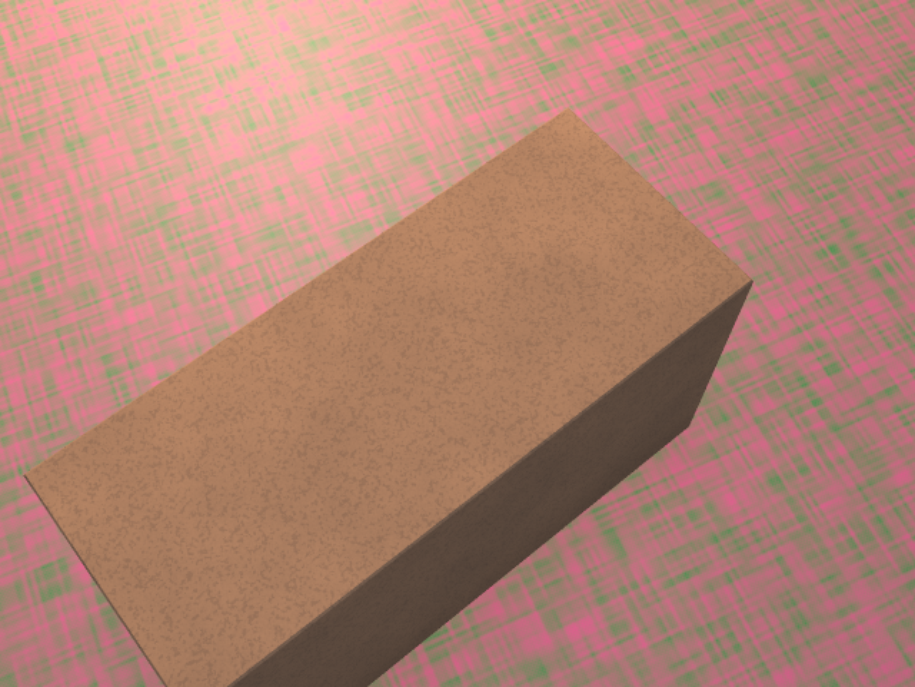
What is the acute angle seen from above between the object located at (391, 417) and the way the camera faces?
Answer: 52 deg
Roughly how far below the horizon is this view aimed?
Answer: 63 deg
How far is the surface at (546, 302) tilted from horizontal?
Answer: 0 deg
